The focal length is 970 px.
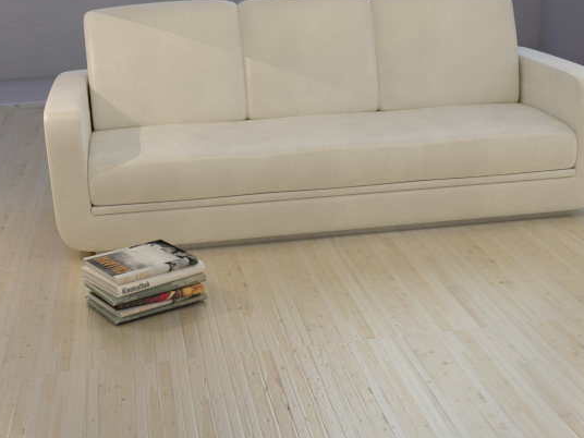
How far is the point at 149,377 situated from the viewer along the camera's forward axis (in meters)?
2.69

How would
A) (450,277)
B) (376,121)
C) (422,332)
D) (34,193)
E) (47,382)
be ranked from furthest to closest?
(34,193) > (376,121) > (450,277) > (422,332) > (47,382)

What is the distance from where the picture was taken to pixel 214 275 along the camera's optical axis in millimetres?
3434

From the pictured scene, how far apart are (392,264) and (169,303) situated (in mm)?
846

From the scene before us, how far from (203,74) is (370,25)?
76 centimetres

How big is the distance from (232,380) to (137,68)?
1798 mm

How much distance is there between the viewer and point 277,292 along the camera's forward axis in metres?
3.26

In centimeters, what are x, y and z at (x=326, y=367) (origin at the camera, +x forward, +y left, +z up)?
(270, -10, -42)

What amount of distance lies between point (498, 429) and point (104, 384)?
108 centimetres

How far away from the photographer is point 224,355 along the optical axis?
2.80 meters

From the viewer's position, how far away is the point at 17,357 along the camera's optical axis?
2840 millimetres

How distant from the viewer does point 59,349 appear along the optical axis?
9.48 ft

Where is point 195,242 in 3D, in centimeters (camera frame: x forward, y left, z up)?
(367, 37, -9)

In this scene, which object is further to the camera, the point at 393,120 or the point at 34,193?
the point at 34,193

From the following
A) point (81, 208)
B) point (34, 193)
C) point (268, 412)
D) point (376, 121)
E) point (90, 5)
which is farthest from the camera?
point (90, 5)

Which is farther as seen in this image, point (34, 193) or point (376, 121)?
point (34, 193)

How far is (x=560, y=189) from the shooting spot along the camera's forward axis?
3863 millimetres

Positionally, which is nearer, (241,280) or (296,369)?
(296,369)

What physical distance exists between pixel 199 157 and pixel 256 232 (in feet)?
1.19

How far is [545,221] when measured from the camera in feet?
12.7

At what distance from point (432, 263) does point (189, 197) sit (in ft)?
3.05

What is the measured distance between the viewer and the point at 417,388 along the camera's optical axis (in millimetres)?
2565

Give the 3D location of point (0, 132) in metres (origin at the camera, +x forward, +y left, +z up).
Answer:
(5.84, 1.74, 0.51)
